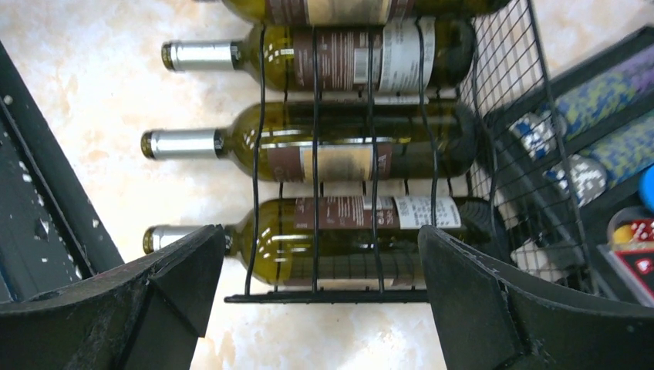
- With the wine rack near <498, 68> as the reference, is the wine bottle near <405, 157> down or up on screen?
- down
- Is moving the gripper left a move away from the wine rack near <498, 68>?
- yes
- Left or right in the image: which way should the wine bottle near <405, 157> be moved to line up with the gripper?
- left
